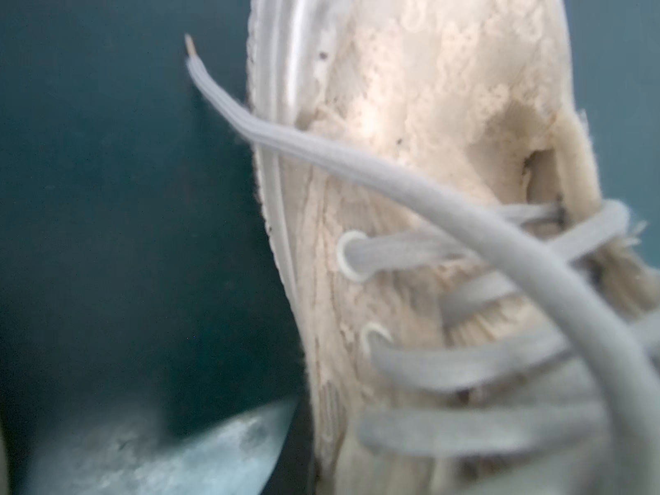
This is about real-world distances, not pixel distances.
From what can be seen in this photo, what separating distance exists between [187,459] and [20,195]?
0.10 meters

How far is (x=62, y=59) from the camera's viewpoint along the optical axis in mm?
87

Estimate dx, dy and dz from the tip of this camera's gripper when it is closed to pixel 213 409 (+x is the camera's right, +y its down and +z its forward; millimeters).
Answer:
(-45, 8, 9)

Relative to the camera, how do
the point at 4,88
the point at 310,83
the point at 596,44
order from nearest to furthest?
1. the point at 310,83
2. the point at 4,88
3. the point at 596,44

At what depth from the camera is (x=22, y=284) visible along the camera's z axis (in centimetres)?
8.5

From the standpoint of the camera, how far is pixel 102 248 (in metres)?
0.09

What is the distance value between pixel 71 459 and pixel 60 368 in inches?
1.09

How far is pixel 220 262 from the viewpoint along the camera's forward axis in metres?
0.11

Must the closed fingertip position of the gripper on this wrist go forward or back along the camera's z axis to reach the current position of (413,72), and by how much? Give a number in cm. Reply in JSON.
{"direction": "back", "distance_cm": 2.9}

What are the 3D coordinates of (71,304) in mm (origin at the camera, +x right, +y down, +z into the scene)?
(-82, 17, 89)

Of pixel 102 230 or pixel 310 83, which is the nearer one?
pixel 310 83

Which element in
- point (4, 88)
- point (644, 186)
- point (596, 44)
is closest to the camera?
point (4, 88)

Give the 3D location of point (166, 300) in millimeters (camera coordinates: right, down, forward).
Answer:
(-58, 17, 99)

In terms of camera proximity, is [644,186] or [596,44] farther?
[644,186]

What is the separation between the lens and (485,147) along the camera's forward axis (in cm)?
8.4

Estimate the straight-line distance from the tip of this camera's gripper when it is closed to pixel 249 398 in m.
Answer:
0.04

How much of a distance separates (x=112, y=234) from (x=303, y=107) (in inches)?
3.08

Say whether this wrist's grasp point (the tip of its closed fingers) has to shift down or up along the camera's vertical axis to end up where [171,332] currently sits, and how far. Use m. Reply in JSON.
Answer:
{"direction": "up", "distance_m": 0.020}

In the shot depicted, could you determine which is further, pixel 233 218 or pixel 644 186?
pixel 644 186

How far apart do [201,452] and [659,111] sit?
1.352ft

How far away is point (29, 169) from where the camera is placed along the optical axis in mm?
85

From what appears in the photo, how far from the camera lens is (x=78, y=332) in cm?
9.0

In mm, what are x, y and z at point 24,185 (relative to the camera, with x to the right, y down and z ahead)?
(-93, -18, 85)

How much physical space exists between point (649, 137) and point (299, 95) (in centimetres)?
33.6

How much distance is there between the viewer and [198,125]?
10.2cm

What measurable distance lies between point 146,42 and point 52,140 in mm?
43

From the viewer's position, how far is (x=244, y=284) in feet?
0.36
